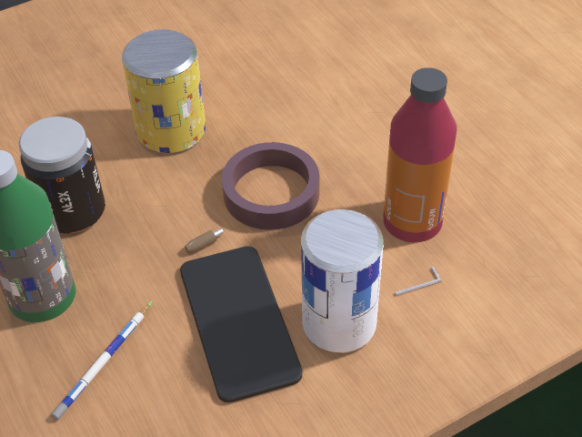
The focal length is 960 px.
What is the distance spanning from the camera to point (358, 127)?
1.02 meters

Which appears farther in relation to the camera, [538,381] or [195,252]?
[195,252]

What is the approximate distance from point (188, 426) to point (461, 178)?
378mm

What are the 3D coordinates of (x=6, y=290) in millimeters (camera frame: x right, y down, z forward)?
(-248, 63, 838)

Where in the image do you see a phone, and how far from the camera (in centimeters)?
[240,324], 85.0 centimeters

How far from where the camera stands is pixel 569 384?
173.9 cm

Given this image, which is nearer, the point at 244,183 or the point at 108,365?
the point at 108,365

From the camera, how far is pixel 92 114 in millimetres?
1044

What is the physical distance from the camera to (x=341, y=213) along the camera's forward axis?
782 millimetres

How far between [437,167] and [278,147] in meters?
0.19

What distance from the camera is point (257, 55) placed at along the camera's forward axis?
3.620 ft

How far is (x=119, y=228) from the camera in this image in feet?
3.07

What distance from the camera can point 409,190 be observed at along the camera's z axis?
865mm

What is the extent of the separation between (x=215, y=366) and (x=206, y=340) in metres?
0.03

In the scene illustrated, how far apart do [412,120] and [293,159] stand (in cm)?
18.6

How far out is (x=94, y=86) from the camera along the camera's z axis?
42.27 inches

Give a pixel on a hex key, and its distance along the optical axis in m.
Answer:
[421, 285], 0.881 m

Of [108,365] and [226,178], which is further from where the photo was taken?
[226,178]

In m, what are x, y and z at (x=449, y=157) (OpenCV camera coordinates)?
(0.140, -0.053, 0.847)
